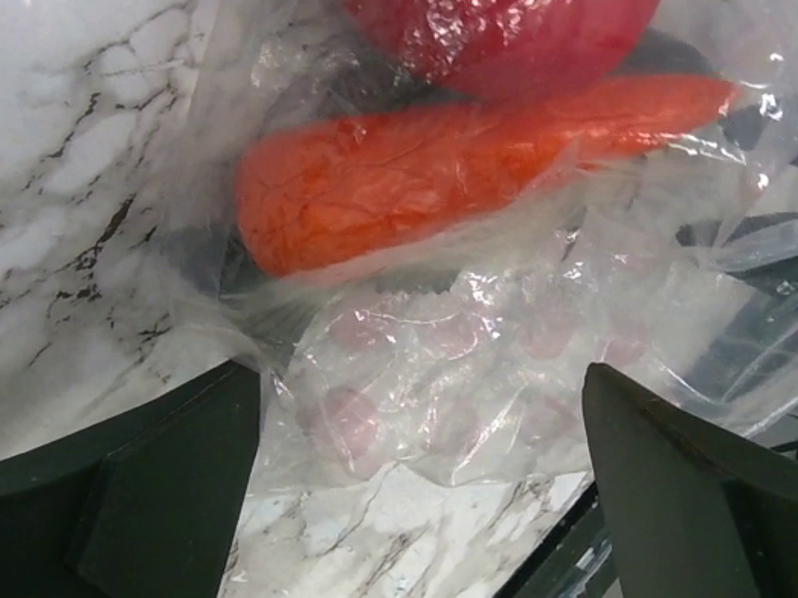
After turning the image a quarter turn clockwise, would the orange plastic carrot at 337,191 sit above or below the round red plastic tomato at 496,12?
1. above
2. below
1.

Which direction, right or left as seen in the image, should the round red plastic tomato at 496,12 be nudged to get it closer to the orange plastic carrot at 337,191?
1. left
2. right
1.

